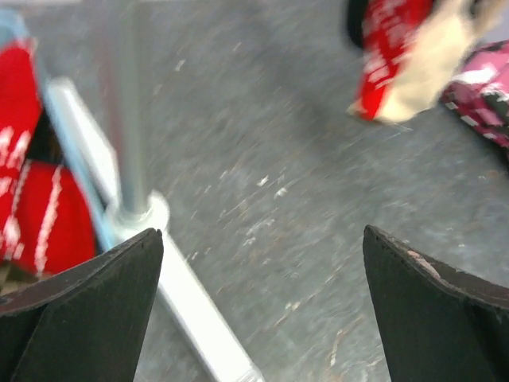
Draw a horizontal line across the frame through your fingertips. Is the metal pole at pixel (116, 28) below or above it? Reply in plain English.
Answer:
In the frame, the metal pole at pixel (116, 28) is above the fingertips.
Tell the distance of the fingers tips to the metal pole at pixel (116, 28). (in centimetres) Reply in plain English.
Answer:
Distance from the claw tips to the metal pole at pixel (116, 28) is estimated at 11.1 cm.
